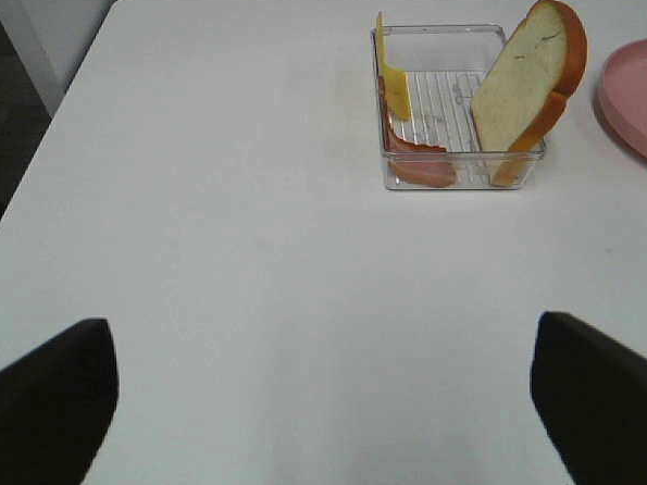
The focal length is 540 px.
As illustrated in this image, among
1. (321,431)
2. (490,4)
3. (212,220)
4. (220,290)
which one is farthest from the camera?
(490,4)

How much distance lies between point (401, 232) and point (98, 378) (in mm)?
352

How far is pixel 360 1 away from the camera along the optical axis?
0.66m

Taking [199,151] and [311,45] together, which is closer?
[199,151]

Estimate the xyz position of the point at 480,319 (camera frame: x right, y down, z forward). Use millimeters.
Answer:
(114, 56, 396)

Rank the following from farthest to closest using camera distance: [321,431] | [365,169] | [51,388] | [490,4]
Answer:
[490,4], [365,169], [321,431], [51,388]

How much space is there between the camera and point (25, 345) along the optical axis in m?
0.39

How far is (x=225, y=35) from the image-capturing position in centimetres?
61.5

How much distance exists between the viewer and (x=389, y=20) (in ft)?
2.09

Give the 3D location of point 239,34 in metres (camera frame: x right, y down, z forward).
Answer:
(-0.098, -0.243, 0.617)

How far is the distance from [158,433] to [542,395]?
0.29 m

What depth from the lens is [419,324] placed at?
0.39m

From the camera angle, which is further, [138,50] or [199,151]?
[138,50]

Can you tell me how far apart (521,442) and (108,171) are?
0.40 metres

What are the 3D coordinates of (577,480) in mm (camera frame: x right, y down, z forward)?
(49, 46, 108)

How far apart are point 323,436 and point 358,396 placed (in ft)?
0.11

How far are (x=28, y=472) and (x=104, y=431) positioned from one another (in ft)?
0.09

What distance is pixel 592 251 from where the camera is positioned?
434 mm

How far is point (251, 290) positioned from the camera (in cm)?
41.1

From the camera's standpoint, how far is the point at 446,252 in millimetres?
433

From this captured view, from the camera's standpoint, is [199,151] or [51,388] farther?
[199,151]

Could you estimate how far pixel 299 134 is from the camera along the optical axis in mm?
517

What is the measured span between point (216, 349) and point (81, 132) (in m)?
0.28
